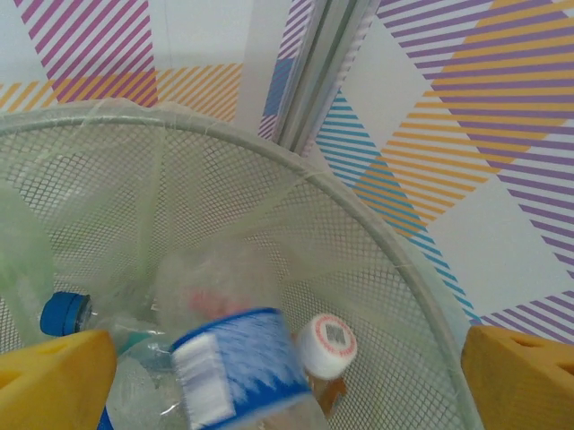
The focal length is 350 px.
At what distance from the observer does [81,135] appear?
0.15 metres

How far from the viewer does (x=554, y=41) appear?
0.20 m

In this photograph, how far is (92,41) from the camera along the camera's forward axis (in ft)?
0.92

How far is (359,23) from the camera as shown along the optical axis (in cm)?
32.4

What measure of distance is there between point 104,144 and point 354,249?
12.6 centimetres

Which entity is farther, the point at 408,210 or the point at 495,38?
the point at 408,210

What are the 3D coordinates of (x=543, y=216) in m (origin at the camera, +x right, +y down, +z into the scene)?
(0.171, 0.000, 0.229)

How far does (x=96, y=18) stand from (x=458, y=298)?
0.38 meters

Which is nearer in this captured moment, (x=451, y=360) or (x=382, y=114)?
(x=451, y=360)

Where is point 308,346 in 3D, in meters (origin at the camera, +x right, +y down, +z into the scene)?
(0.014, 0.070, 0.190)

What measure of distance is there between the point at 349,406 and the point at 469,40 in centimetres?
25.1

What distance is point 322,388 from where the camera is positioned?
0.647ft

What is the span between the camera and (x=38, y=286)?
22.3 cm

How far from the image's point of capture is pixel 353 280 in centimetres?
17.6

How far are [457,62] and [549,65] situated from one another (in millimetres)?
62

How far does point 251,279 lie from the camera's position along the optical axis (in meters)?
0.24

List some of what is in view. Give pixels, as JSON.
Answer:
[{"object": "round pale-green mesh bin", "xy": [377, 237]}, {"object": "blurred clear blue-labelled plastic bottle", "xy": [235, 358]}]

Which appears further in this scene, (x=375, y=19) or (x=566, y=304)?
(x=375, y=19)
